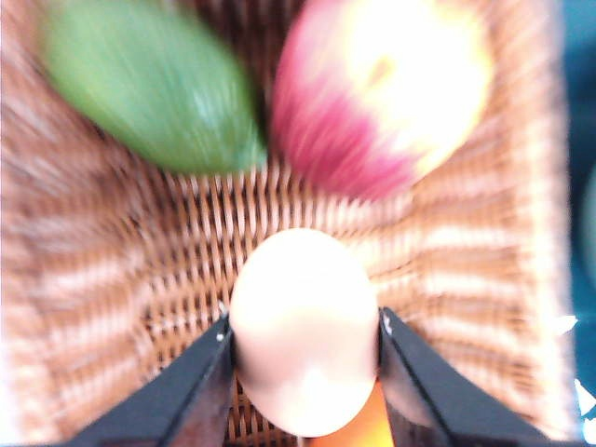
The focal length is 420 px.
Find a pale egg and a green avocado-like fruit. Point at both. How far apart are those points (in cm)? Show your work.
Pale egg: at (304, 314), depth ≈ 9.7 cm
Green avocado-like fruit: at (137, 65), depth ≈ 13.6 cm
Gap in the image plane ≈ 9.0 cm
Depth gap = 13.6 − 9.7 = 3.9 cm
Straight-line distance = √(gap in the image plane² + depth gap²) = √(9.0² + 3.9²) = 9.8 cm
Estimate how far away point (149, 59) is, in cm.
13.6
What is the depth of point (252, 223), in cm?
19.8
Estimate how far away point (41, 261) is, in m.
0.14
